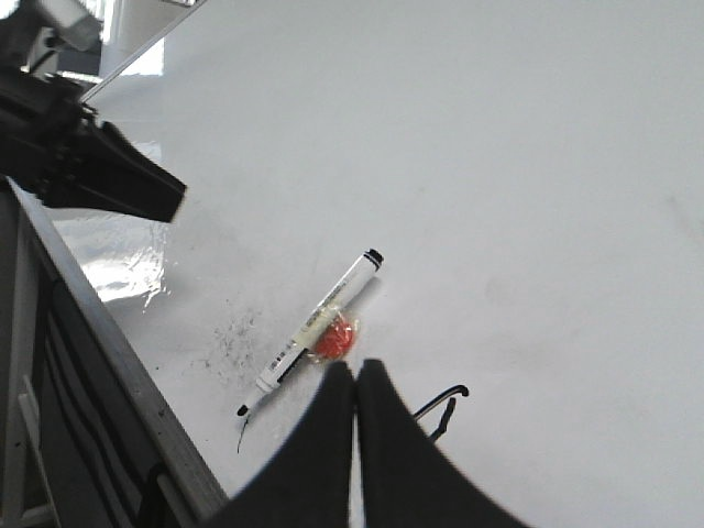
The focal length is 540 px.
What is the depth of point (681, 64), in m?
0.372
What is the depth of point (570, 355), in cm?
29.3
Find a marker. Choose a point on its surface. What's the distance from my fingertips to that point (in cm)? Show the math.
Where the fingertips would meet: pixel (359, 398), depth ≈ 11.7 cm
Marker: pixel (367, 264), depth ≈ 36.9 cm
Ahead = object depth - fingertip depth = 36.9 - 11.7 = 25.2 cm
Right of the fingertips ≈ 0.7 cm
Down from the fingertips ≈ -2.4 cm
Total distance = √(ahead² + right² + down²) = √(25.2² + 0.7² + (-2.4)²) = 25.3 cm
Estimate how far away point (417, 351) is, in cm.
33.5
